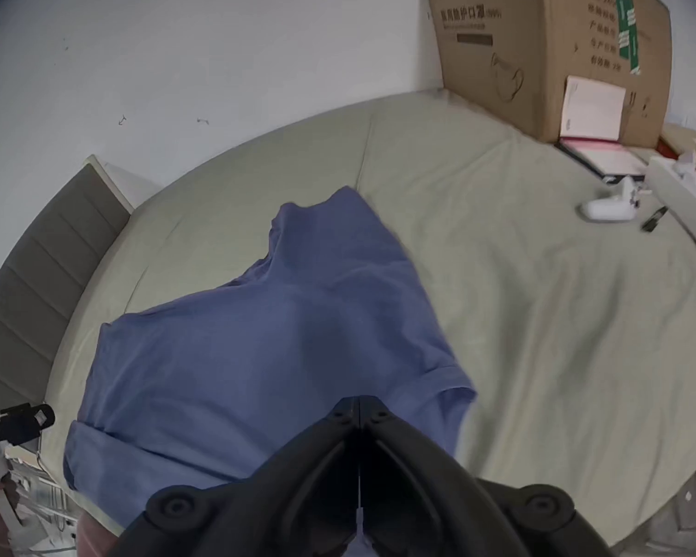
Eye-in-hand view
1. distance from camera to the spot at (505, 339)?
Looks like 20.1 cm.
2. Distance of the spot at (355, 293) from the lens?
The spot at (355, 293) sits about 26.0 cm away.
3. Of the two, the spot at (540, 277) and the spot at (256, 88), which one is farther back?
The spot at (256, 88).
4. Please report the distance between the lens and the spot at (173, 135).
Close to 81.8 cm.
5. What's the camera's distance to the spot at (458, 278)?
The camera is 25.6 cm from the spot at (458, 278).
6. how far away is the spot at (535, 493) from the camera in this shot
4.0 cm, roughly.
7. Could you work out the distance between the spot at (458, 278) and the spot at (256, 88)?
I get 96.6 cm.
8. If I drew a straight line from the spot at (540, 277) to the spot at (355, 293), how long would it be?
About 19.7 cm apart.
